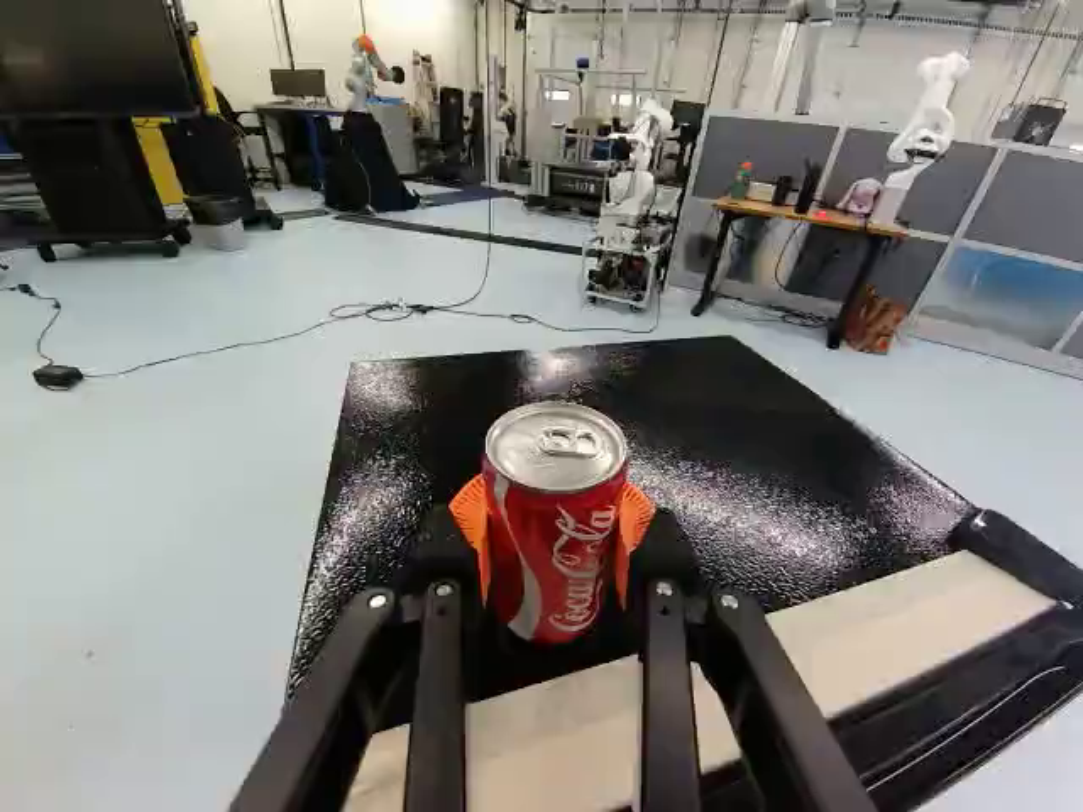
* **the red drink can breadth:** 2.0 inches.
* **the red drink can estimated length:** 4.5 inches.
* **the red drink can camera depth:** 6.5 inches.
